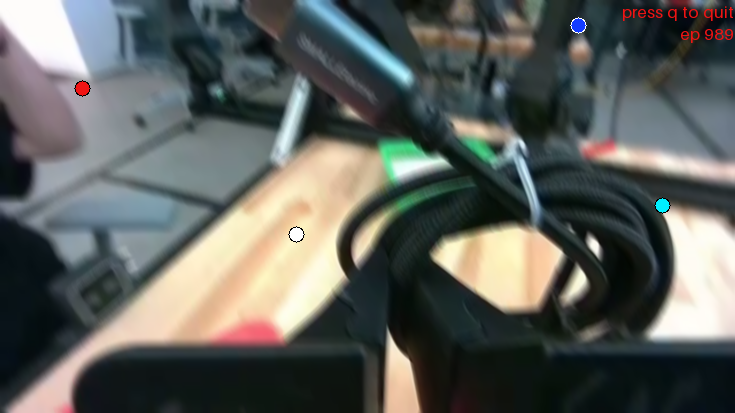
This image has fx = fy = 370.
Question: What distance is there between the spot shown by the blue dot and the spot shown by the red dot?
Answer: 403.2 cm

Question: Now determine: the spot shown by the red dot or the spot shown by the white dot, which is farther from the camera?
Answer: the spot shown by the red dot

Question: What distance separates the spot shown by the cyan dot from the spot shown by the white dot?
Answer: 51.2 cm

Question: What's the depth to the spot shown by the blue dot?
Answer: 46.7 cm

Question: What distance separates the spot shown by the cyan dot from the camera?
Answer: 52.6 cm

